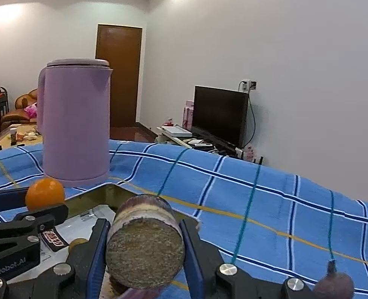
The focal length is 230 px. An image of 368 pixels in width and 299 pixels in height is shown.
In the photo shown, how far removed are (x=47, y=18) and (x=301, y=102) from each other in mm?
4331

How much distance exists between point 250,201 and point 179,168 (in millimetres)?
147

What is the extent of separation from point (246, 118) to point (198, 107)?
60.4 centimetres

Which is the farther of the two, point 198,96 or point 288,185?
point 198,96

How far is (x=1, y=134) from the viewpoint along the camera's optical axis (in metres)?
1.668

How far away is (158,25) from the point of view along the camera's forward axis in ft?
11.862

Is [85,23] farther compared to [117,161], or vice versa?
[85,23]

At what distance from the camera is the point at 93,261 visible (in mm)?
77

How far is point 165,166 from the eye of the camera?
44.2cm

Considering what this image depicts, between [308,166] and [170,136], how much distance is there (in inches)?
53.22

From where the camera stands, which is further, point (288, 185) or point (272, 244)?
point (288, 185)

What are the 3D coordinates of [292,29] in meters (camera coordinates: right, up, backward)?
(0.836, 0.875, -1.400)

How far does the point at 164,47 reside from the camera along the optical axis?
11.222 ft

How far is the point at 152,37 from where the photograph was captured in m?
3.865

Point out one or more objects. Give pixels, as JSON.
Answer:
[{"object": "stem", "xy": [333, 288]}]

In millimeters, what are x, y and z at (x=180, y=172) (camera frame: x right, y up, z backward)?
(-6, -42, -425)

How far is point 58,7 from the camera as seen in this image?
130.13 inches

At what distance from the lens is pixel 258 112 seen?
1799 millimetres
